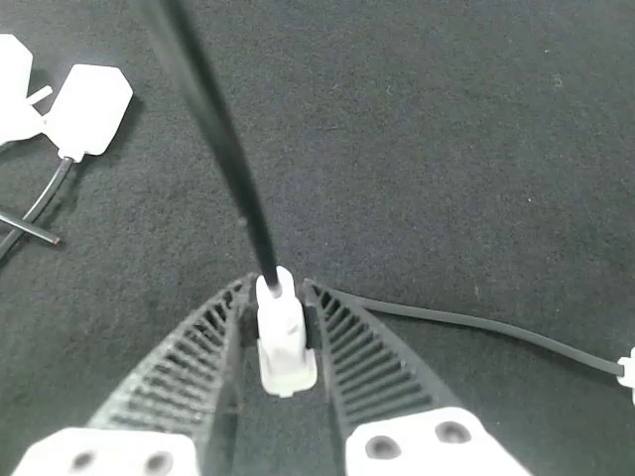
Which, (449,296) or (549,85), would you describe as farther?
(549,85)

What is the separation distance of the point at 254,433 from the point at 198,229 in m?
0.100

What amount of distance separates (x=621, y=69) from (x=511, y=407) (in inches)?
8.32

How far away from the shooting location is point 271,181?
0.240 meters

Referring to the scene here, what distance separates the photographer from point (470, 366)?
0.197 meters

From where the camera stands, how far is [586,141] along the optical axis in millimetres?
246

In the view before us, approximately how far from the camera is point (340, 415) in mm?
84

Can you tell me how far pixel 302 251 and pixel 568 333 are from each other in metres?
0.126

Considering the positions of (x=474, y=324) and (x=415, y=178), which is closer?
(x=474, y=324)

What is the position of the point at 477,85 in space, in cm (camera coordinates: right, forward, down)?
(9.7, 26.4, -8.5)

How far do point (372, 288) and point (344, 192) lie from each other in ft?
0.175

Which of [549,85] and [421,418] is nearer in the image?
[421,418]

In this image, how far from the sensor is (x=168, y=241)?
0.226 m

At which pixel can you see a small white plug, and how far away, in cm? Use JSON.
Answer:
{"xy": [282, 348], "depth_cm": 12.0}

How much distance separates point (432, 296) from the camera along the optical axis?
0.692 ft

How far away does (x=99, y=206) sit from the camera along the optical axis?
0.236 meters

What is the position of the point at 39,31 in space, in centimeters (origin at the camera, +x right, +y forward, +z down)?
(-17.8, 29.4, -13.0)

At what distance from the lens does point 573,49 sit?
27.4cm
